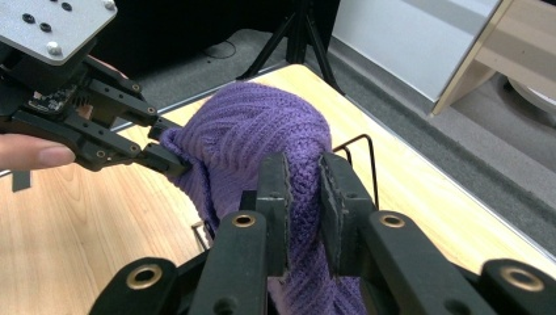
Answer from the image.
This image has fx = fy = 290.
> Give me the depth of the spot at pixel (151, 29). [inches]
51.7 inches.
> What's the z-distance of the spot at pixel (489, 180) from the camera in inches?
46.7 inches.
> the depth at the spot at pixel (171, 55) in inches?
57.8 inches.
> Give the depth of the spot at pixel (224, 64) relative to the camera. [inches]
63.4 inches.
> Quick one: how much further out is the spot at pixel (114, 147) than the spot at pixel (344, 251) in inches?
4.6 inches.
> For this image, determine the depth of the spot at pixel (26, 246). [inches]
13.6 inches.
> Please compute the straight-line distance between the spot at pixel (171, 55) and the spot at pixel (151, 29). [inches]
6.8 inches.
